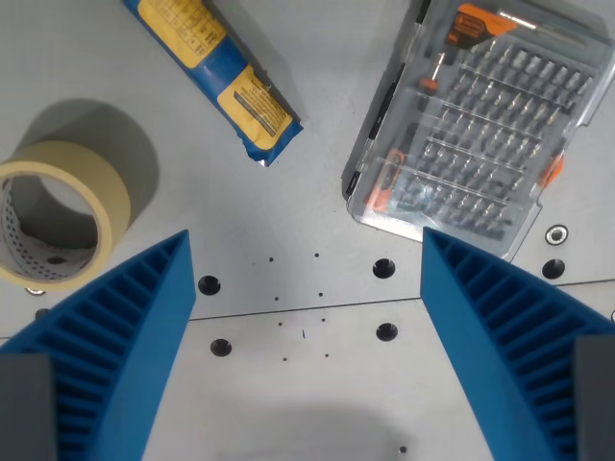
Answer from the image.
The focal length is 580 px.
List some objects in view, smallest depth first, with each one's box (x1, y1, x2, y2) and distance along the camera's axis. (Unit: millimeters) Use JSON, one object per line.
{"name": "blue yellow snack packet", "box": [124, 0, 302, 166], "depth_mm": 358}
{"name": "clear screwdriver bit case", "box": [348, 0, 614, 258], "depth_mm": 390}
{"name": "beige masking tape roll", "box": [0, 141, 131, 291], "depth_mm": 415}

